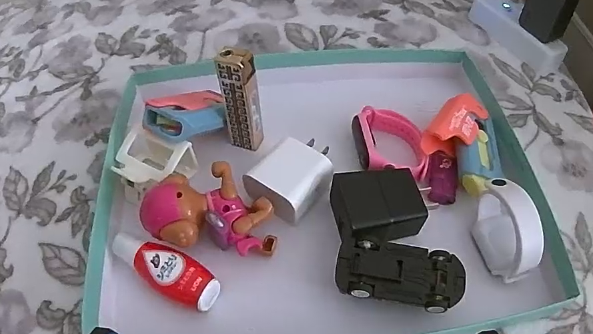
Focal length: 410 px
depth at the pink watch - 29.0cm
depth at the red bottle seen at 171,272 - 22.5cm
depth at the black toy car - 21.6cm
true width of the red bottle seen at 171,272 - 2.6cm
